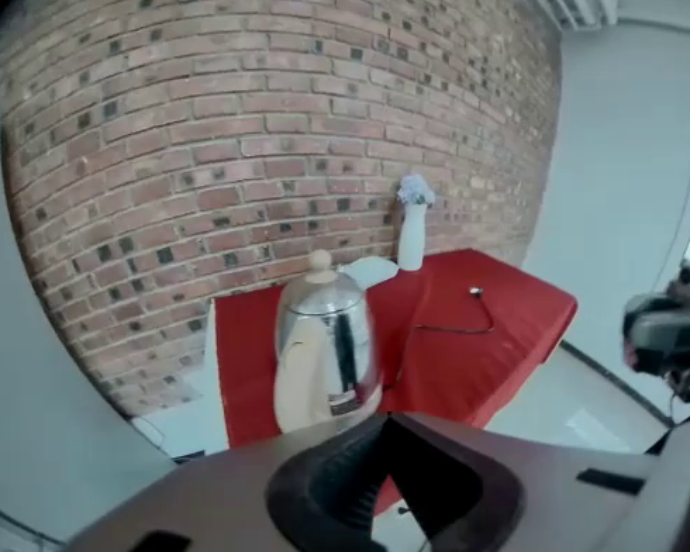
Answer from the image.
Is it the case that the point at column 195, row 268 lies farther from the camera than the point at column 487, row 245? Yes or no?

No.

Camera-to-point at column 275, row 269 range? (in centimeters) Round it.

~68 centimeters.

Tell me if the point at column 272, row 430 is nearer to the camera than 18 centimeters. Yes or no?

No.

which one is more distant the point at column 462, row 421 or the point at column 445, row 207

The point at column 445, row 207.

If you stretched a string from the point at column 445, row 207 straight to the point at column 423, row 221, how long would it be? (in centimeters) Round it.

~25 centimeters.

